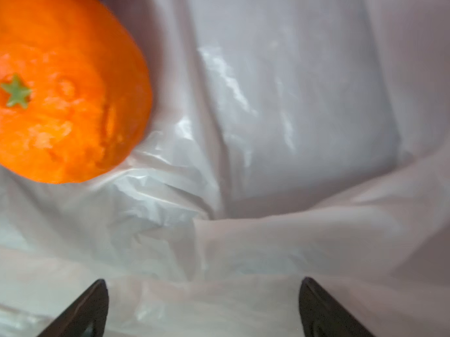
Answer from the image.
If the robot picked up the orange at pixel 44,70, it would carry it to the plastic bag at pixel 320,81 by moving it to the right in the frame.
Pushing the orange at pixel 44,70 to the plastic bag at pixel 320,81 moves it, in depth from the camera, farther
